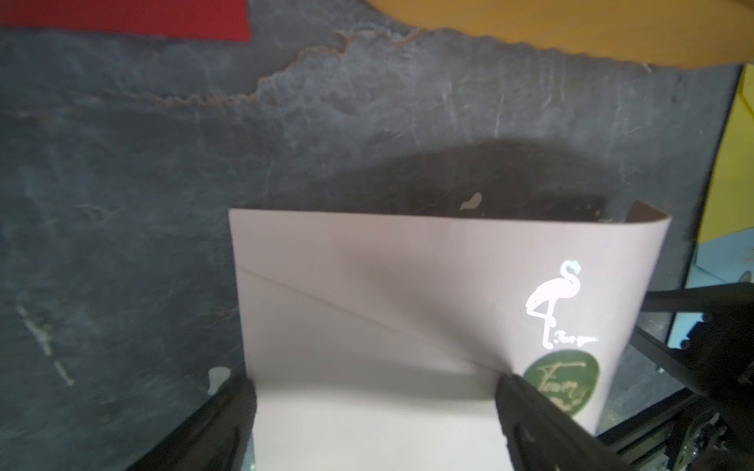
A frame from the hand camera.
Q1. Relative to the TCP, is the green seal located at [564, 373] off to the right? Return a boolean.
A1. True

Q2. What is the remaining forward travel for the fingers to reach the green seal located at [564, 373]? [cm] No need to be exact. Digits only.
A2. 1

